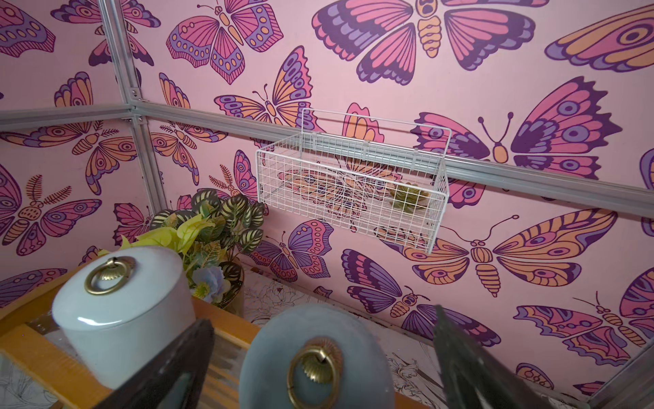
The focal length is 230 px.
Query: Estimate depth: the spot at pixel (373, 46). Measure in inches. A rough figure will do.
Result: About 16 inches
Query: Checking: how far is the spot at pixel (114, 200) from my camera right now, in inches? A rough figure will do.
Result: About 26 inches
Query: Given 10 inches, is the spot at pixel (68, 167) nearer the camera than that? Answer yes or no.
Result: No
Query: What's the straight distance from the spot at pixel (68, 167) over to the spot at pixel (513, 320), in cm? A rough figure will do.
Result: About 106 centimetres
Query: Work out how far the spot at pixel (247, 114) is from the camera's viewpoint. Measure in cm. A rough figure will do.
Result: About 54 centimetres
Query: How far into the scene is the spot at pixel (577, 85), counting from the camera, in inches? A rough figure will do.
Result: About 13 inches
